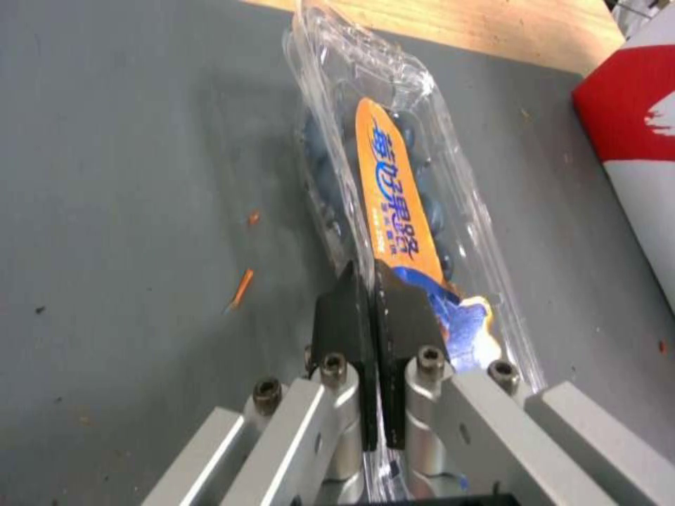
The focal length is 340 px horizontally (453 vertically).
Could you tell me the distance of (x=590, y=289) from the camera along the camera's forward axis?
25.1 cm

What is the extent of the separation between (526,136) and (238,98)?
24.2cm

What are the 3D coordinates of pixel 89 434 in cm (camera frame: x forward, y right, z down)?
(10.6, -7.7, 4.1)

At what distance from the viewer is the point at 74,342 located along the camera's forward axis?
0.112 m

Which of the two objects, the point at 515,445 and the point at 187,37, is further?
the point at 187,37

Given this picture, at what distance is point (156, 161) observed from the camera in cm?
14.4

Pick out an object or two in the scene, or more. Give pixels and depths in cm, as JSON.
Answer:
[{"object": "takeout container", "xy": [394, 189], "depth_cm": 16.3}]

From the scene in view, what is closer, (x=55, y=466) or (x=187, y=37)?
(x=55, y=466)

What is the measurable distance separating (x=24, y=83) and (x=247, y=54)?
0.313ft

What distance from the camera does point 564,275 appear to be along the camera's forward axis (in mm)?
242

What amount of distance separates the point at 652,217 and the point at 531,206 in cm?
15.6

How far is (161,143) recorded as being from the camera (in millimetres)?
148

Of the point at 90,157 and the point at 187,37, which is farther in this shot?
the point at 187,37

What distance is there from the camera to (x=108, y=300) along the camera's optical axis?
0.120 metres

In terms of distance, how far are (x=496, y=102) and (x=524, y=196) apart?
0.069 m

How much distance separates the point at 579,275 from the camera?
250 mm

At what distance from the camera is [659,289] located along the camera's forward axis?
308 millimetres

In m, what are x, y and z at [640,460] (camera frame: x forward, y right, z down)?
(0.065, 0.059, 0.029)
